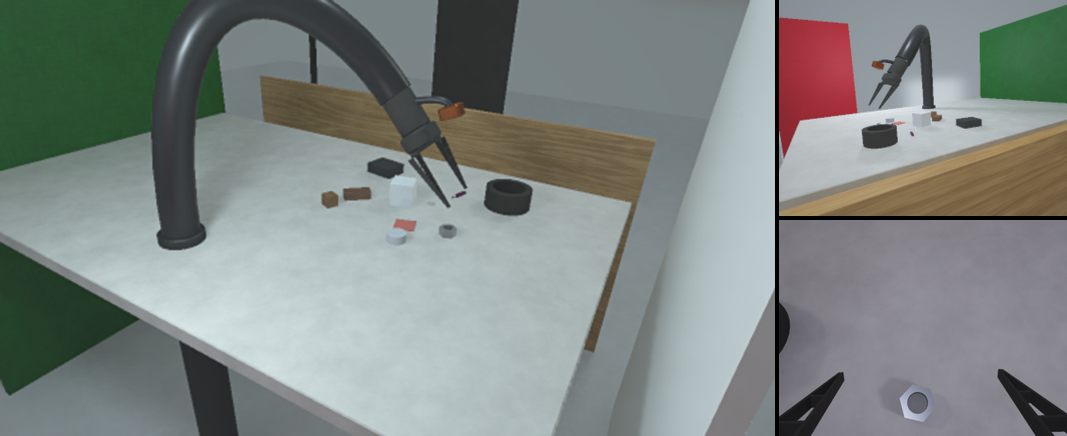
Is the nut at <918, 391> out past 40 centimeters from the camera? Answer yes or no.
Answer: No.
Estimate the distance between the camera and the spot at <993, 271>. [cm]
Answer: It's 29.8 centimeters away.
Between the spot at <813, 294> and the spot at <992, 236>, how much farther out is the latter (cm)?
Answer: The spot at <992, 236> is 4.9 centimeters farther back.
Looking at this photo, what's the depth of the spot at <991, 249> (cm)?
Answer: It's about 31.2 centimeters away.
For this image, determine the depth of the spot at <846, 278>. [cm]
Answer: Looks like 28.4 centimeters.
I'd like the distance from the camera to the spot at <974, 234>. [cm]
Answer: Around 32.2 centimeters.
